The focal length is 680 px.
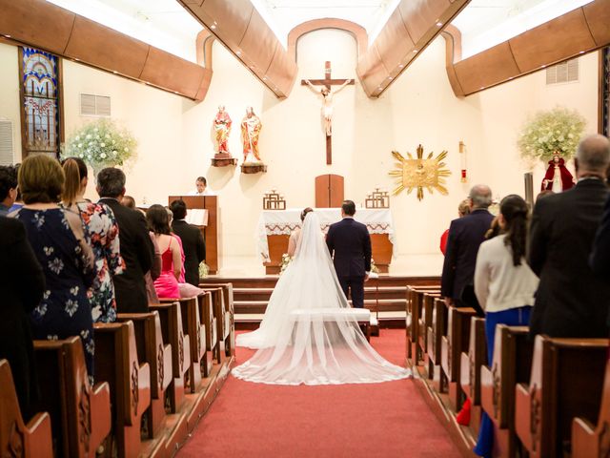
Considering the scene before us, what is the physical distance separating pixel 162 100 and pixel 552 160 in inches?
295

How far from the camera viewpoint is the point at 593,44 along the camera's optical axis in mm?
8758

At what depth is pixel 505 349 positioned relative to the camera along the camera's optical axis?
2.84 metres

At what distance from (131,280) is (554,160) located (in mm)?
5935

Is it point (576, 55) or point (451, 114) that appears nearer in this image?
point (576, 55)

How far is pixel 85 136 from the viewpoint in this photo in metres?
9.20

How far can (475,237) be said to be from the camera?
14.0 feet

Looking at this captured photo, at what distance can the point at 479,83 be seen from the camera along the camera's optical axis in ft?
39.1

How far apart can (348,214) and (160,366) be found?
12.1ft

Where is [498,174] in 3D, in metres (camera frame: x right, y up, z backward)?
(3.66, 1.03, -12.88)

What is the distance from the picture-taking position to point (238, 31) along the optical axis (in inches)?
348

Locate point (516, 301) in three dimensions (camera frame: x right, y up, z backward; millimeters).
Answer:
(1000, -341, -3232)

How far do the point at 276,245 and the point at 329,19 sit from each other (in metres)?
5.53

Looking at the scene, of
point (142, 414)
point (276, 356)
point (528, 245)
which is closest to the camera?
point (528, 245)

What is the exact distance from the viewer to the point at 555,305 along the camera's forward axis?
8.41 ft

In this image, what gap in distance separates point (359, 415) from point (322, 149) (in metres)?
9.17

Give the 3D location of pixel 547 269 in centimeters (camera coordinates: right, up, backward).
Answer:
(94, -16, -263)

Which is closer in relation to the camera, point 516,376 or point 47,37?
point 516,376

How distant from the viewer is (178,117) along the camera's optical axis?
13047 millimetres

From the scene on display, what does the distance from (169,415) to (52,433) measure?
1.66m

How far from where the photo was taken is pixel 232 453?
12.5 feet

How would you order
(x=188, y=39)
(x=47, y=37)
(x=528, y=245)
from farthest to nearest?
(x=188, y=39)
(x=47, y=37)
(x=528, y=245)

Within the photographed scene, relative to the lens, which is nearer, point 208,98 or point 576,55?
point 576,55
